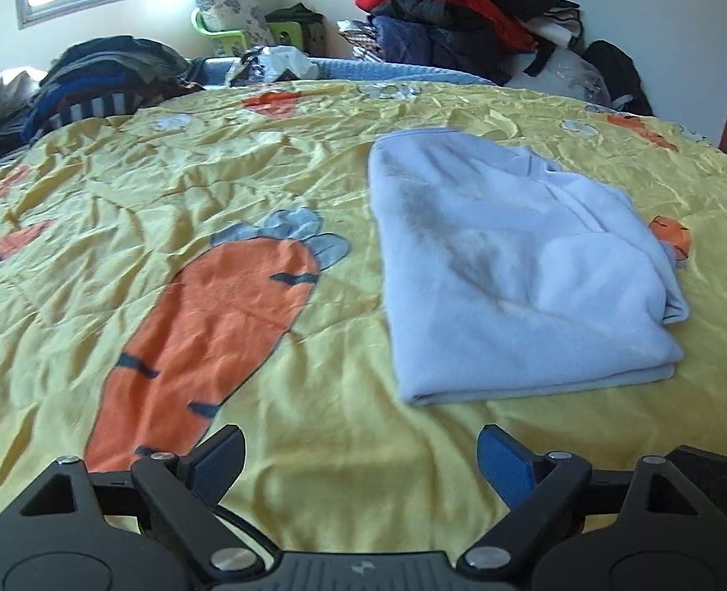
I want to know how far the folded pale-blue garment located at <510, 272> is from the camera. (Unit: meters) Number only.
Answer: 0.220
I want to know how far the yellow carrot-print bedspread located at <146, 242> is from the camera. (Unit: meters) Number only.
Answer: 0.286
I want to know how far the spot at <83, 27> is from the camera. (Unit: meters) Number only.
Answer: 1.446
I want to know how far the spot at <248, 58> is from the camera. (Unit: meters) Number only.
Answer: 0.783
